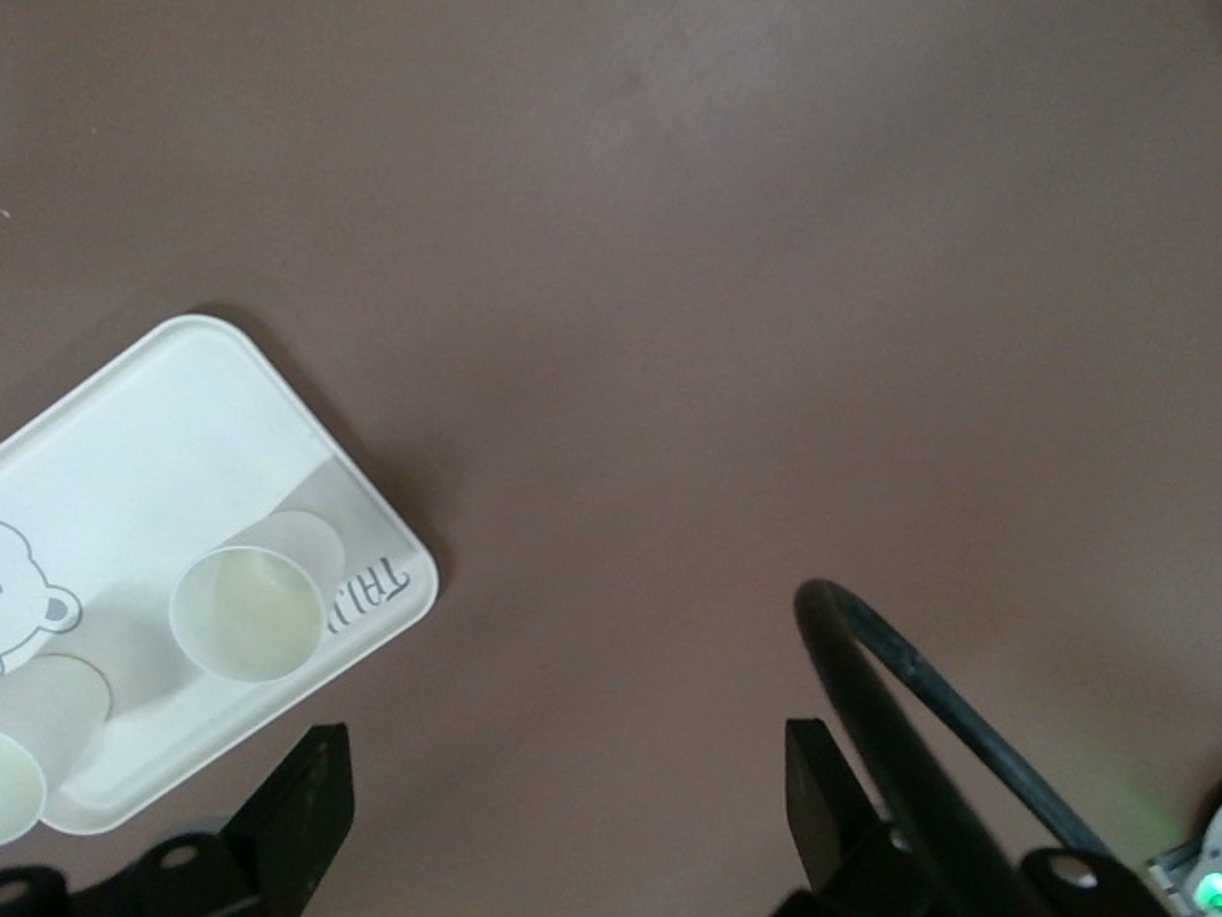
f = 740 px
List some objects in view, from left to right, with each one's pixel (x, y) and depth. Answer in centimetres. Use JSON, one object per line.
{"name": "white paper cup", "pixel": [52, 707], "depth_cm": 40.5}
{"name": "white tray", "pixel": [189, 436], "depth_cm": 41.9}
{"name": "white paper cup", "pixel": [252, 608], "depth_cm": 42.6}

